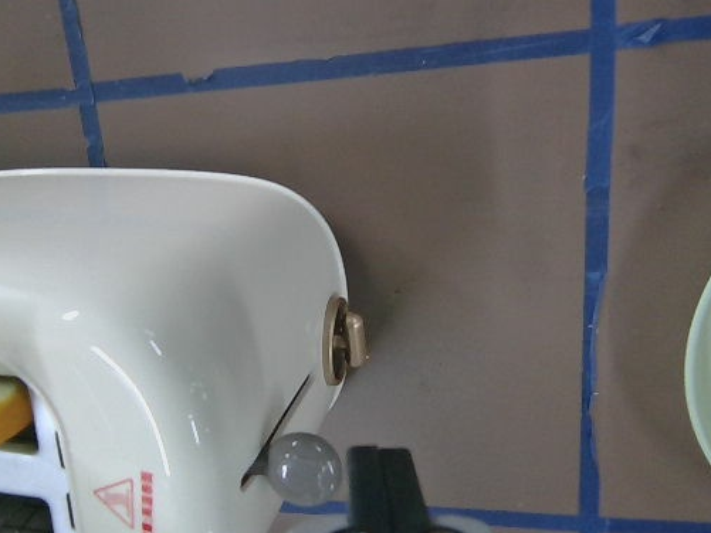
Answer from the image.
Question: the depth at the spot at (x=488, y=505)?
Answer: 35.5 centimetres

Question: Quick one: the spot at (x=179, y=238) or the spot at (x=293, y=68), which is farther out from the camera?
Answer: The spot at (x=293, y=68)

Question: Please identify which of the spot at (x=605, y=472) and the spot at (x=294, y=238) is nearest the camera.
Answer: The spot at (x=294, y=238)

